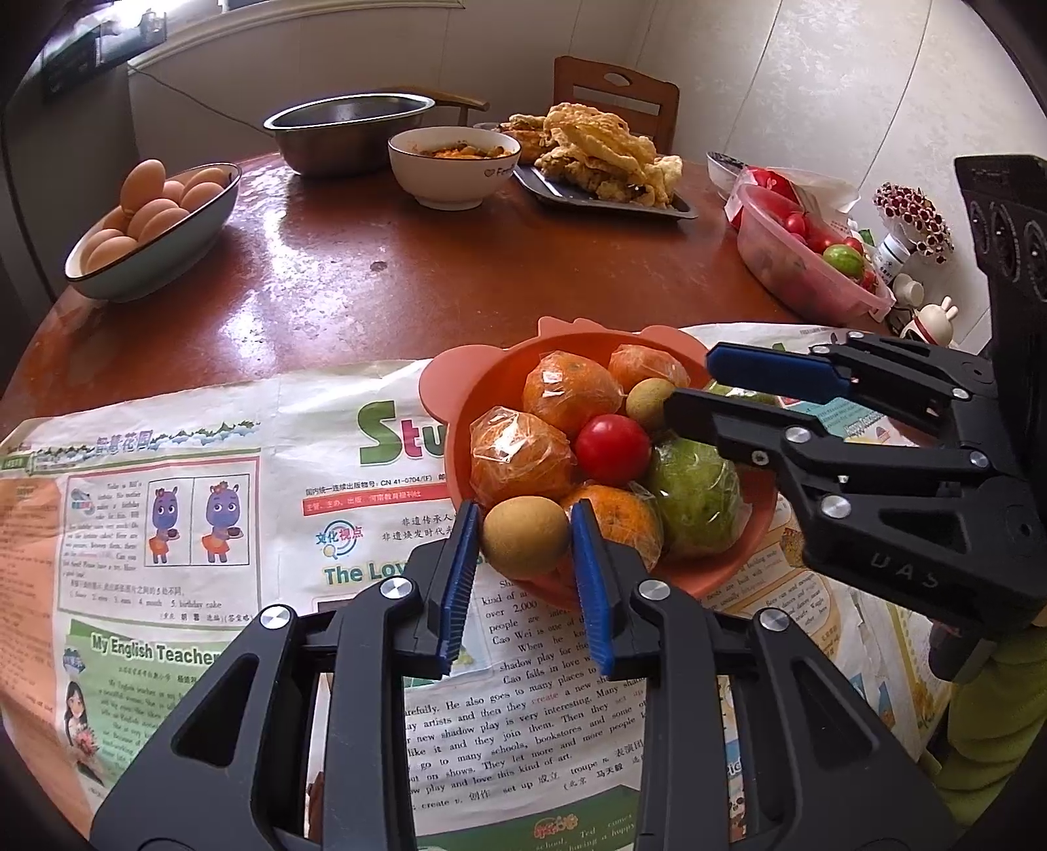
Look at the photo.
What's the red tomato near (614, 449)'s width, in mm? 30 mm
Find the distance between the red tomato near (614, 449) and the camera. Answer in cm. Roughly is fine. 15 cm
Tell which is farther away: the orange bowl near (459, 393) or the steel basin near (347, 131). the steel basin
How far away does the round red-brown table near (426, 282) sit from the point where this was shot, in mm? 248 mm
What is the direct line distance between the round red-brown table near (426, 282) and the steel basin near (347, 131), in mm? 197 mm
